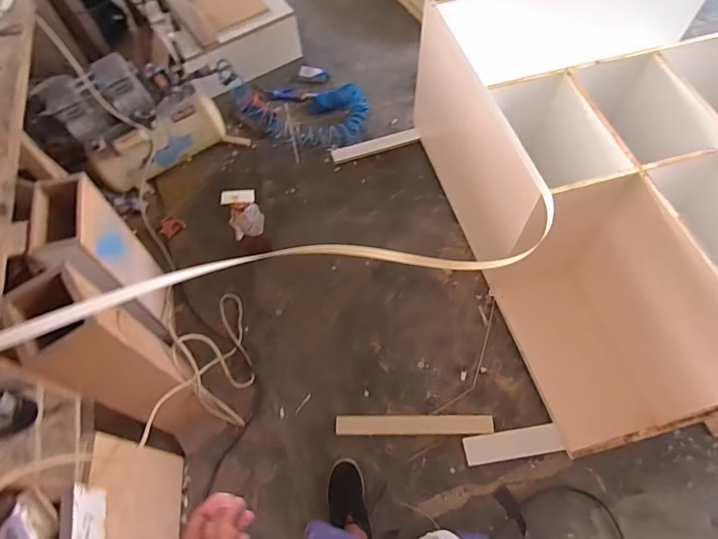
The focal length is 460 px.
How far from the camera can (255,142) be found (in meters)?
1.960

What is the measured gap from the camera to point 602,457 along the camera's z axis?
4.266 ft

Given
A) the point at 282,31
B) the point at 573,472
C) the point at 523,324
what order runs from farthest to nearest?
1. the point at 282,31
2. the point at 523,324
3. the point at 573,472

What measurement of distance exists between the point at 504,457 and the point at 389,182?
1052 millimetres

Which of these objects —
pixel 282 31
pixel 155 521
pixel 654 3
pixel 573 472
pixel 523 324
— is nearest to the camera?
pixel 155 521

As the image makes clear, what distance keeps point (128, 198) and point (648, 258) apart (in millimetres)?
1778

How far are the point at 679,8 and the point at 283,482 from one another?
7.219ft

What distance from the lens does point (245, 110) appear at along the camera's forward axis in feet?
6.244

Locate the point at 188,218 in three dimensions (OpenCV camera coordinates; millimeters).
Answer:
(-666, -200, 1793)

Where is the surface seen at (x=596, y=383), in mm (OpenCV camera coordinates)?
(679, 326, 1308)

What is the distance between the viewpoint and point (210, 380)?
1.390m

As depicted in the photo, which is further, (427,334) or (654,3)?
(654,3)

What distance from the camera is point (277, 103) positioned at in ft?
6.765

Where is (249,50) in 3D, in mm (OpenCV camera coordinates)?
(-498, -991, 2074)

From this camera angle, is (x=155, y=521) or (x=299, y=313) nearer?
(x=155, y=521)

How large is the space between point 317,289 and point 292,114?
85.8 cm

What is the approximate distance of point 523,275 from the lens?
1451mm

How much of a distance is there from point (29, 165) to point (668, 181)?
1801 millimetres

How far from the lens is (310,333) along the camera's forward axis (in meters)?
1.568

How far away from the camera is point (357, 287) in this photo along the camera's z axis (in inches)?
64.31

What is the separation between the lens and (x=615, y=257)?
1.238m

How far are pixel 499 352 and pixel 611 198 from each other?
571 millimetres

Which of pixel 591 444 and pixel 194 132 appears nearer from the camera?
pixel 591 444
